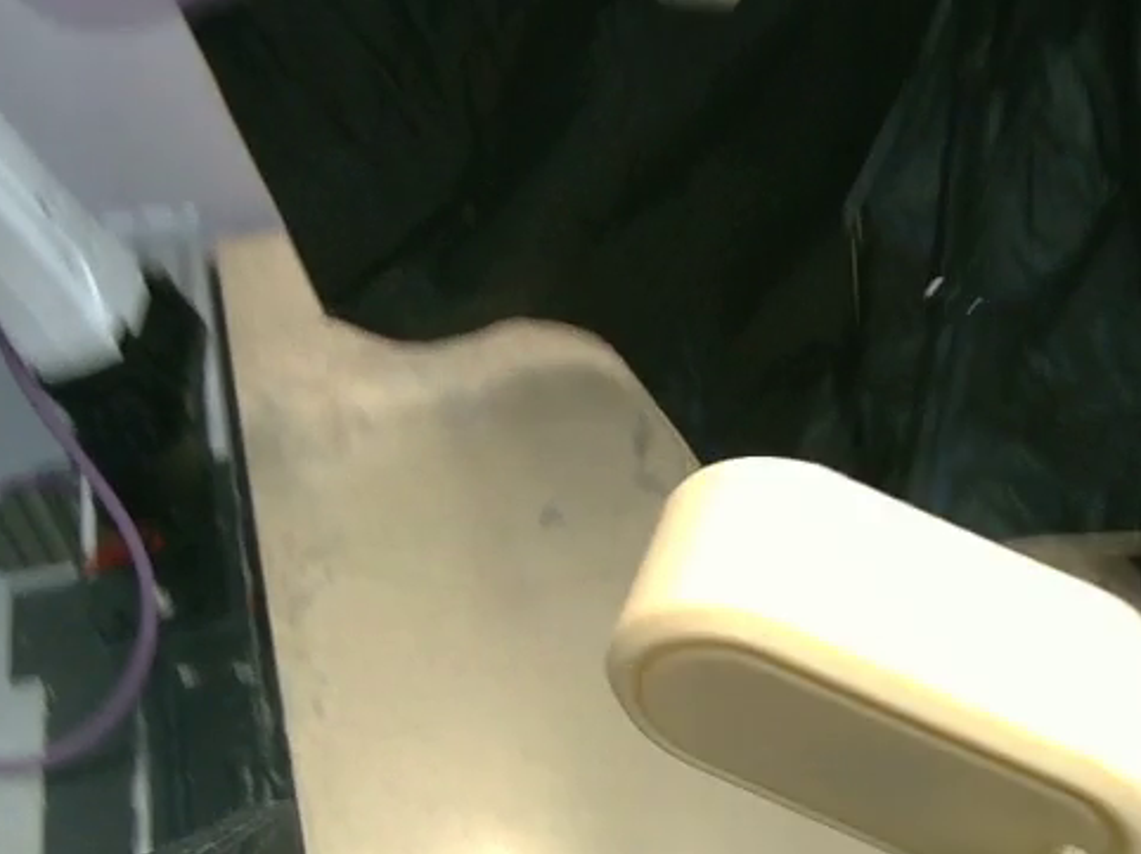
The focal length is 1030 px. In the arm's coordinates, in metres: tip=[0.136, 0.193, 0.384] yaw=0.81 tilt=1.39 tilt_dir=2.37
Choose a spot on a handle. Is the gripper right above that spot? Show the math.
Handle: pixel (891, 665)
Where the gripper would land: below the picture
Error right in the picture ≈ 0.019 m
Error up in the picture ≈ -0.020 m, after correcting for the viewing angle (in raw pixels, the point is above the landing spot)
Picture right, in the arm's axes = (cos(yaw), sin(yaw)) = (cos(0.81), sin(0.81)) = (0.689, 0.724)
Picture up, in the arm's axes = (-sin(yaw), cos(yaw)) = (-0.724, 0.689)
Move = error right * picture right + error up * picture up = 0.019 * (0.689, 0.724) + (-0.020) * (-0.724, 0.689) = (0.028, 0.000) m
Goal = tip + move = (0.136, 0.193) + (0.028, 0.000) = (0.164, 0.193) m
Length of the move = sqrt(0.028^2 + 0.000^2) = 0.028 m
Lined up (within 0.02 m)? 0.028 >= 0.02, so no
